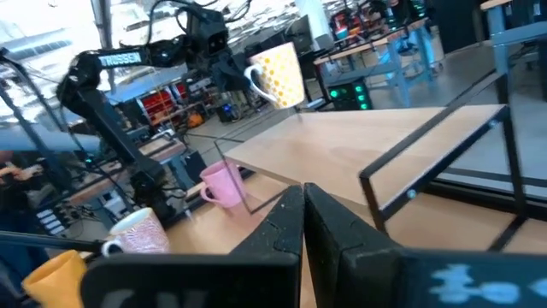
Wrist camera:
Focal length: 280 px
> In the wrist image, what vertical offset does the mug seen at (x=279, y=74) have from the end effector's pointing axis? [m] Format: JSON Positive means down.
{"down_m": -0.013}
> How far ahead of your fingertips is the mug seen at (x=279, y=74), counting only the way the gripper faces? [m] Format: JSON
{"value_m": 0.427}
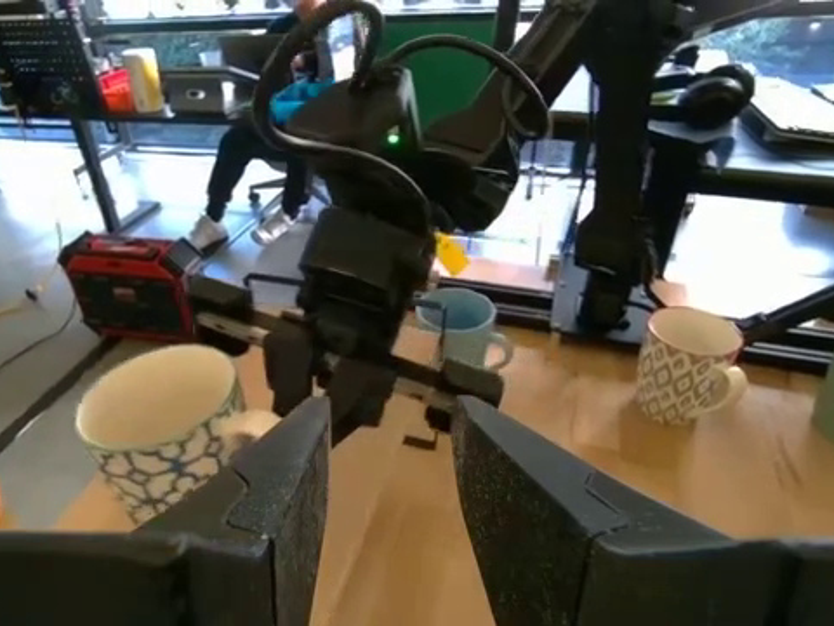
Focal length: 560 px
> In the wrist image, what vertical offset does the mug seen at (x=167, y=426) have from the end effector's pointing axis? [m] Format: JSON Use signs: + is down.
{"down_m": 0.111}
> How far ahead of your fingertips is the mug seen at (x=167, y=426), counting only the way the gripper faces? [m] Format: JSON
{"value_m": 0.183}
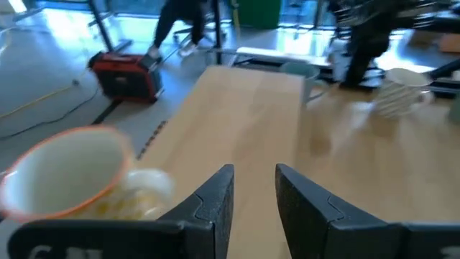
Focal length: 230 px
> In the wrist image, what vertical offset does the mug seen at (x=68, y=173) have from the end effector's pointing axis? [m] Format: JSON Positive means down.
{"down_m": 0.040}
> How far ahead of your fingertips is the mug seen at (x=68, y=173), counting only the way the gripper faces? [m] Format: JSON
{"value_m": 0.068}
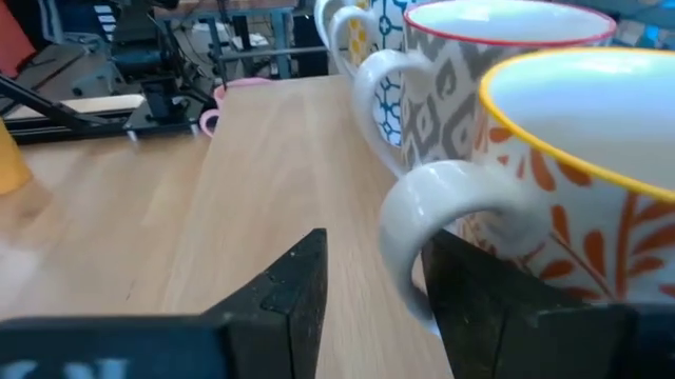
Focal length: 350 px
> In the wrist image, what vertical offset does the orange-leafed mug seen at (x=571, y=220) have from the end effector's pointing axis? [m] Format: JSON Use signs: + is down.
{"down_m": -0.026}
